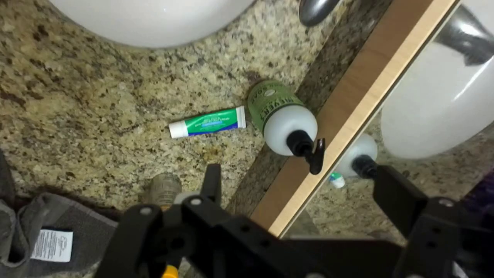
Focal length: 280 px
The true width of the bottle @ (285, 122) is 63 millimeters.
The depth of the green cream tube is 433 millimeters.
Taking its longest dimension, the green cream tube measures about 116 millimeters.
